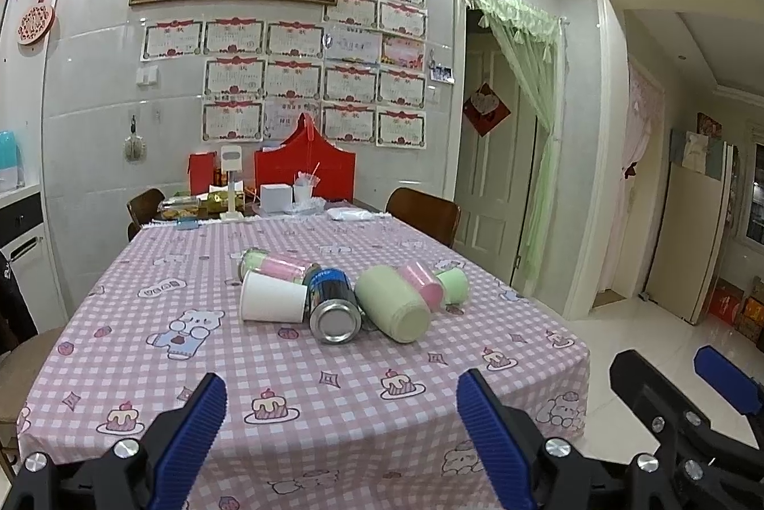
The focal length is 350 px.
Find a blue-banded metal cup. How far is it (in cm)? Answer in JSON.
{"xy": [333, 306], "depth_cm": 42.7}
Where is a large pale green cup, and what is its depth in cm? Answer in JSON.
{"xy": [392, 302], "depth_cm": 44.9}
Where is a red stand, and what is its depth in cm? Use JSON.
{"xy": [304, 165], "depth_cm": 135.0}
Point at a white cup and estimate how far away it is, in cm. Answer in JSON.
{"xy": [274, 297], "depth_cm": 46.5}
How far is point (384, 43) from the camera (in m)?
1.421
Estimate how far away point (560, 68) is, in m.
1.709
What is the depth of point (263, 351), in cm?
42.6
